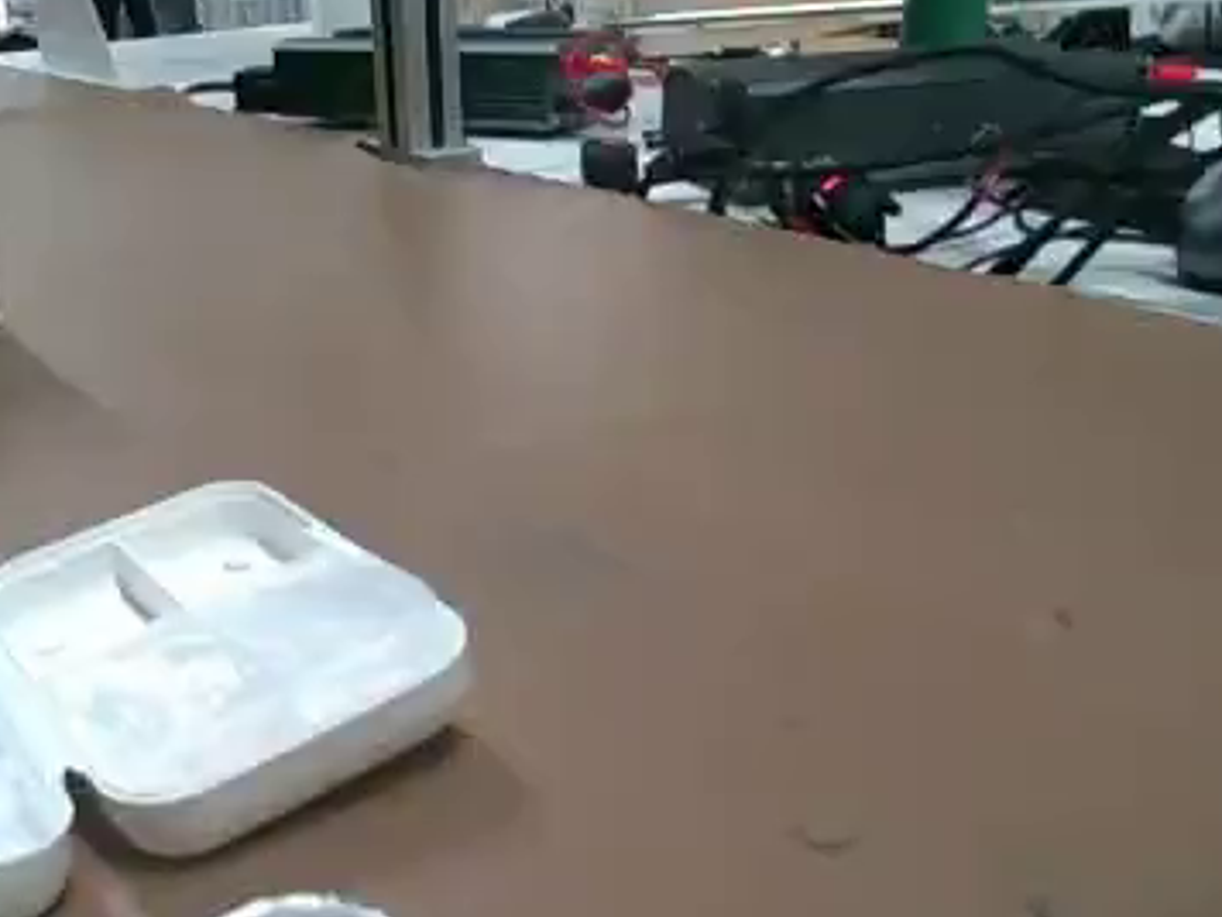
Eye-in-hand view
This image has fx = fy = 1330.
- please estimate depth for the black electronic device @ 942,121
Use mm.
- About 687mm.
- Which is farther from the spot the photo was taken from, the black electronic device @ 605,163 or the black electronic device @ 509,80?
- The black electronic device @ 509,80.
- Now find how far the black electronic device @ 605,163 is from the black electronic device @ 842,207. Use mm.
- About 186mm.
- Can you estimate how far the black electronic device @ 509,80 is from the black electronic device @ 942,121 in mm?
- About 327mm.
